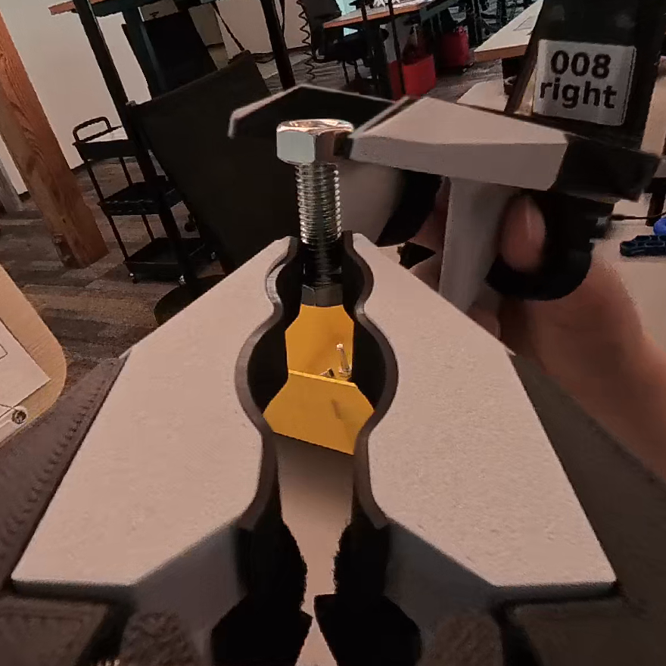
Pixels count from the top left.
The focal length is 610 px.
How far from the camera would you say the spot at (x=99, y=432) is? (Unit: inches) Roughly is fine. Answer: 3 in from the camera.
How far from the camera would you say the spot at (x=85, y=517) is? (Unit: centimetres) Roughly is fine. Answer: About 7 cm.
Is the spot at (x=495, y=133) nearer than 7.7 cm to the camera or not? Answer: nope
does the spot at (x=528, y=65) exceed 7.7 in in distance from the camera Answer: yep
